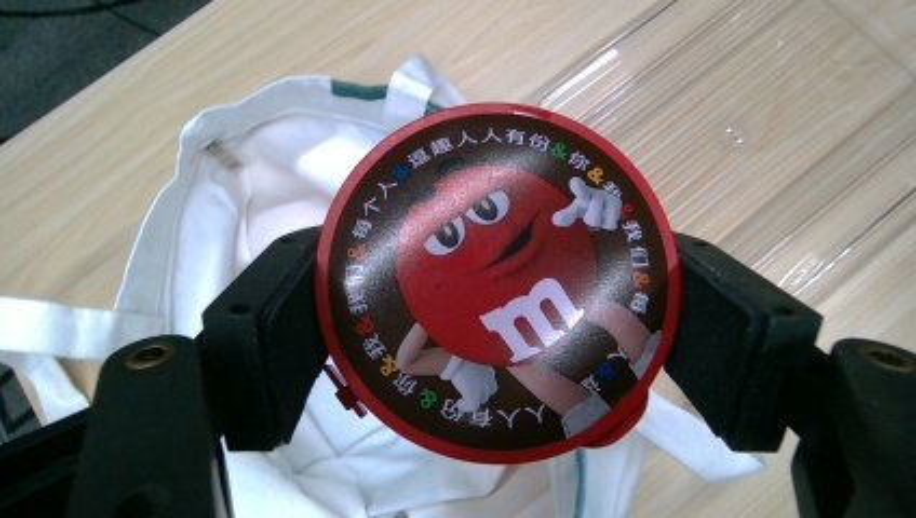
What would you say the width of the round red candy tin is, in mm? Number only.
66

